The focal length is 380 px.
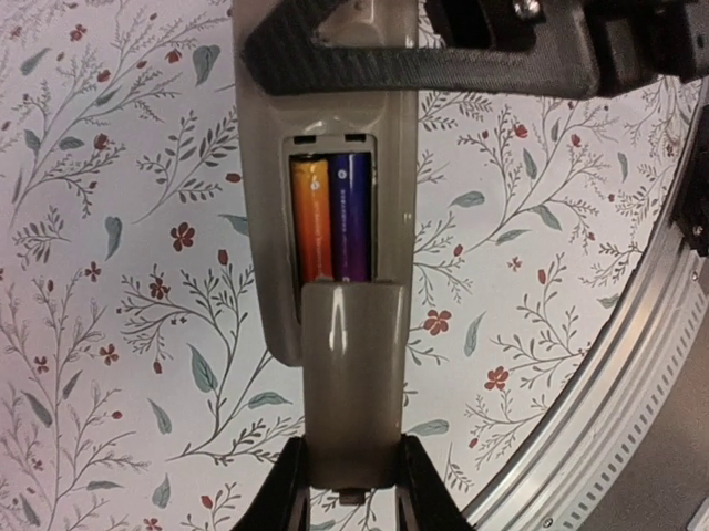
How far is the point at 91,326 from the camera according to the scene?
205mm

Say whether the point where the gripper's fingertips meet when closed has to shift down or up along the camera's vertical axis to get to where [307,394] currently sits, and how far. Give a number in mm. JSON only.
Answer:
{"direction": "up", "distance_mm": 21}

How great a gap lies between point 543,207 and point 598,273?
7.5 cm

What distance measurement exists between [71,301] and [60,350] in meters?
0.036

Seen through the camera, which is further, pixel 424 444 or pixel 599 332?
pixel 599 332

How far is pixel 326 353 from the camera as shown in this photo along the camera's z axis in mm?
82

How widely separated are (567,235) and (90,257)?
1.107ft

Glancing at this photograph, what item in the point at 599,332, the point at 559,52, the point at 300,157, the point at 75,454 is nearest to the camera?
the point at 559,52

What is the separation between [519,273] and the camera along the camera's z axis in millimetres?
246

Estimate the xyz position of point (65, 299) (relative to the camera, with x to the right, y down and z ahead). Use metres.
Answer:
(-0.191, 0.026, 0.203)

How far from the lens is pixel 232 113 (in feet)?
0.732

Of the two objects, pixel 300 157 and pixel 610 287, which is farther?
pixel 610 287

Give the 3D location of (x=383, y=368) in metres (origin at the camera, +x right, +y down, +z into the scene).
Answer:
(0.007, 0.025, 0.082)

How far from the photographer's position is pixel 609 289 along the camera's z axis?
0.258 meters

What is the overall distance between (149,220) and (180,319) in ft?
0.213

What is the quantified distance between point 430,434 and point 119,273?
0.229 meters

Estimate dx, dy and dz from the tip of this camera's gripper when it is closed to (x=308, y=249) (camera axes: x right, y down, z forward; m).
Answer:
(-0.012, -0.055, 0.008)

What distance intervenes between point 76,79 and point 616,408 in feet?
1.673

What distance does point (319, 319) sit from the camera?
81 millimetres

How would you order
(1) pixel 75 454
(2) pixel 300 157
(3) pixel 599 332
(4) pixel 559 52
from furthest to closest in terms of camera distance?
(3) pixel 599 332
(1) pixel 75 454
(2) pixel 300 157
(4) pixel 559 52

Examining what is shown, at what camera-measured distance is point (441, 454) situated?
233 mm

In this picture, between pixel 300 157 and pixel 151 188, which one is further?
pixel 151 188

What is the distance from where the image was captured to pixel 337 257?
0.335 ft

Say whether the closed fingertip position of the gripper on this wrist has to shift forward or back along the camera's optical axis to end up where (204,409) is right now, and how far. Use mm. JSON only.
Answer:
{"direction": "forward", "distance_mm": 121}

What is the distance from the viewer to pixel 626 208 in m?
0.265

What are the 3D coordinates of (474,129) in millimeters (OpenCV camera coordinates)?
(87, -91, 246)

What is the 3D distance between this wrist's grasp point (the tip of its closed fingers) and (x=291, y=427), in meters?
0.144
